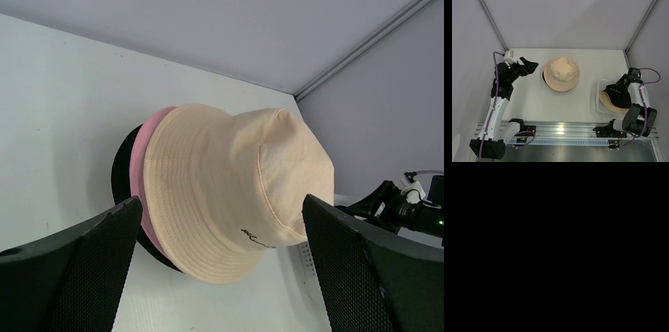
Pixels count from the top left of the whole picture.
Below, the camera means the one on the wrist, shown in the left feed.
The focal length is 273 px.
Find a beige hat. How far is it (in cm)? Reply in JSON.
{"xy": [229, 187], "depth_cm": 28.5}
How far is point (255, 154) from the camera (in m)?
0.275
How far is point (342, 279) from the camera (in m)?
0.101
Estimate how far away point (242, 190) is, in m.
0.276
